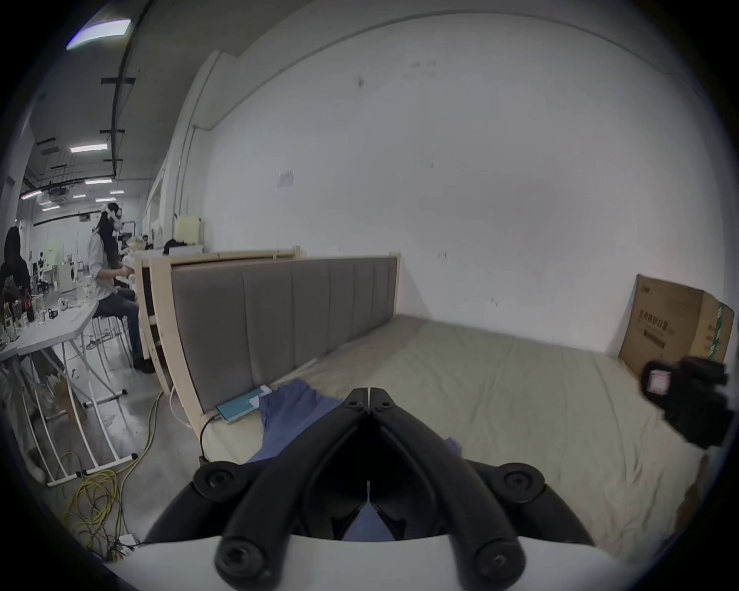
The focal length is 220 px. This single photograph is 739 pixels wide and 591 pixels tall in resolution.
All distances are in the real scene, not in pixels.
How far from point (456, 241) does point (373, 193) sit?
620 millimetres

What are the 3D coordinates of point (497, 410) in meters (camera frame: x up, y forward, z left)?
(-0.314, 0.485, -0.352)

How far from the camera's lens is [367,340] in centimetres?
92.9

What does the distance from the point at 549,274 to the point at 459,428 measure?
0.985 meters

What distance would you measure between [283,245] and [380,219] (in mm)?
981

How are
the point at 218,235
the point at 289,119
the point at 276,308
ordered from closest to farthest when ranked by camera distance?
the point at 276,308
the point at 289,119
the point at 218,235

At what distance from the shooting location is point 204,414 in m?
0.387

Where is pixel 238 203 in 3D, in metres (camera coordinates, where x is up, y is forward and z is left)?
(1.107, 2.159, 1.561)

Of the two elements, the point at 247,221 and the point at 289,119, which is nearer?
the point at 289,119

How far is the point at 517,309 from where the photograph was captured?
1.029 metres

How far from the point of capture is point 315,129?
147.2cm

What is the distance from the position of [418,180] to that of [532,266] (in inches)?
32.51

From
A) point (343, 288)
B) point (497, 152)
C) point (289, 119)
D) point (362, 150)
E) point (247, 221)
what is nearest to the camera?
point (343, 288)

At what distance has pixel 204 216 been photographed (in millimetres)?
2805

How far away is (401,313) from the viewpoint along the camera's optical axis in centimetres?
138.3

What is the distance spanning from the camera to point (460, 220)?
1112mm

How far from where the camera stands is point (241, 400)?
46.1 centimetres

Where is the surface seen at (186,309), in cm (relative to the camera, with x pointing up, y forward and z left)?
(-2.7, 34.6, 37.7)

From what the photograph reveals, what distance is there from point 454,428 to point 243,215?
8.811 ft

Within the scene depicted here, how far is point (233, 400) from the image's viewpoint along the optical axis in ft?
1.491

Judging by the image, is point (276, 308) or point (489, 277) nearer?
point (276, 308)

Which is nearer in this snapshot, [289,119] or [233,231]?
[289,119]

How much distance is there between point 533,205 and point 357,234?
1.110 m
